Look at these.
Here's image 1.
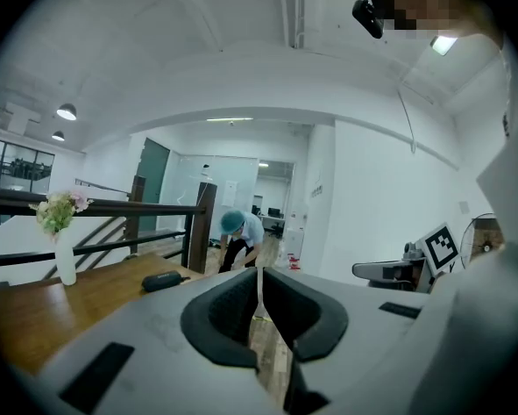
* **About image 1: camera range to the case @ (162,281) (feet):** 1.3
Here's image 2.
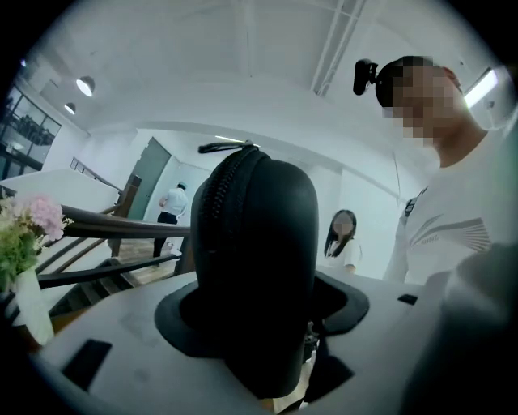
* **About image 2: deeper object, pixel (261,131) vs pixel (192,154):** pixel (192,154)
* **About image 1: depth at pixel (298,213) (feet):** 7.1
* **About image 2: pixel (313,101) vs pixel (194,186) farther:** pixel (194,186)
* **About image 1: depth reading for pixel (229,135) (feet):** 10.6
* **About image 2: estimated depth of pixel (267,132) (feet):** 4.0
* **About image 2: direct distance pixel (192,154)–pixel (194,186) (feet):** 3.4
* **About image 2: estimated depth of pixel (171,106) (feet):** 4.4
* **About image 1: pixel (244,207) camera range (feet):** 10.5
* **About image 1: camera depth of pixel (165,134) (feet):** 9.0
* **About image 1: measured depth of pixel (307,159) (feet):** 9.6
